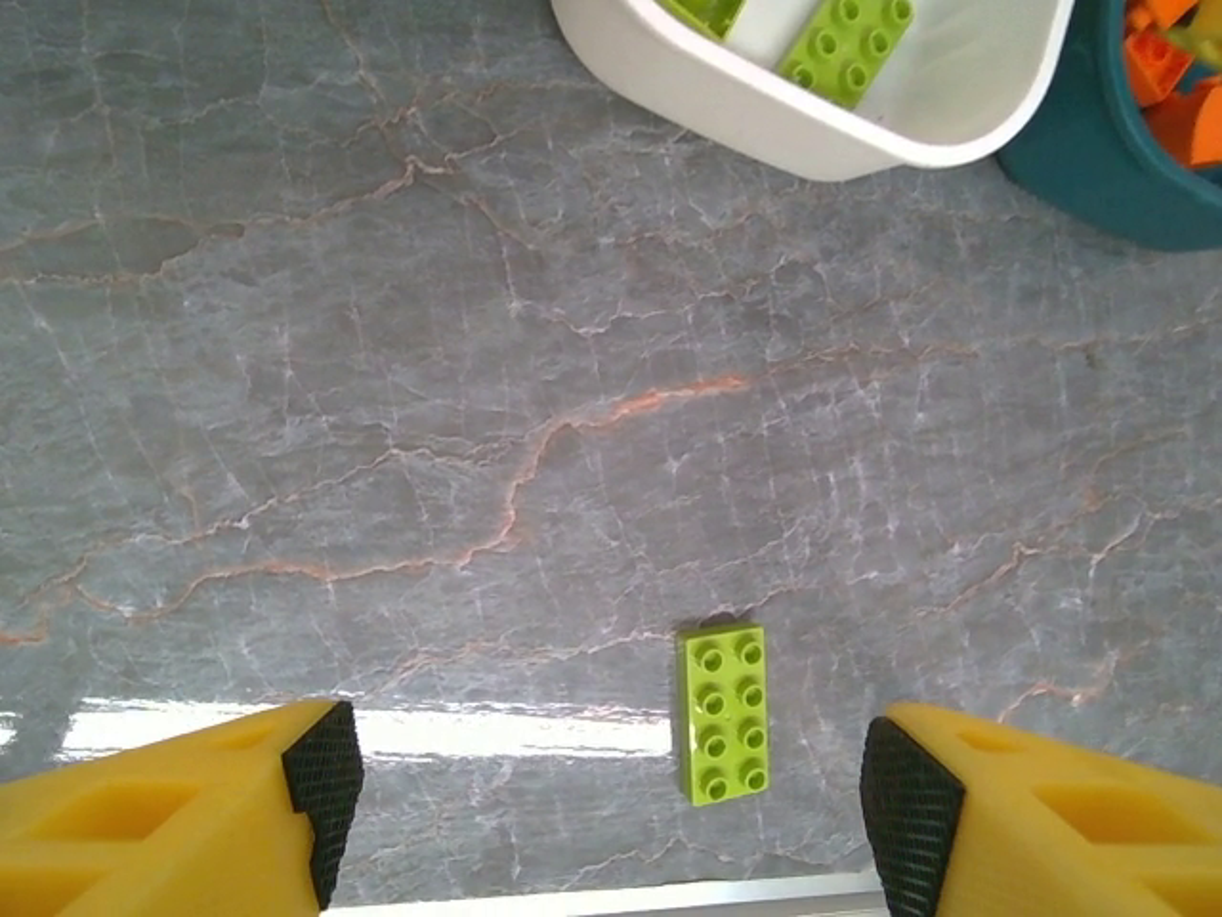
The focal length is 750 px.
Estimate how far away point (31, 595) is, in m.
0.210
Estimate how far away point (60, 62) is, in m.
0.203
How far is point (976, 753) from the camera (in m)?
0.075
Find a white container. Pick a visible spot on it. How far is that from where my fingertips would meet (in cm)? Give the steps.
Where the fingertips would meet: at (611, 738), depth: about 9.4 cm
White container: at (841, 144), depth: about 22.4 cm
Forward = object depth - fingertip depth = 22.4 - 9.4 = 13.0 cm
Right of the fingertips: about 7.1 cm
Down from the fingertips: about -12.9 cm
Distance = sqrt(forward^2 + right^2 + down^2) = sqrt(13.0^2 + 7.1^2 + (-12.9)^2) = 19.6 cm
